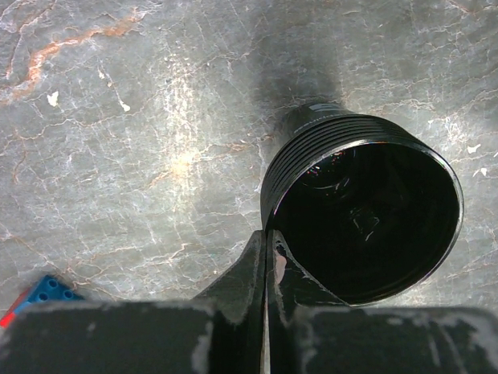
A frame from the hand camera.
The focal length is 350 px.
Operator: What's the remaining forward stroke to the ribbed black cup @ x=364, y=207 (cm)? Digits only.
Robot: 4.1
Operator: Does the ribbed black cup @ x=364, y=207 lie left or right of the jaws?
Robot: right
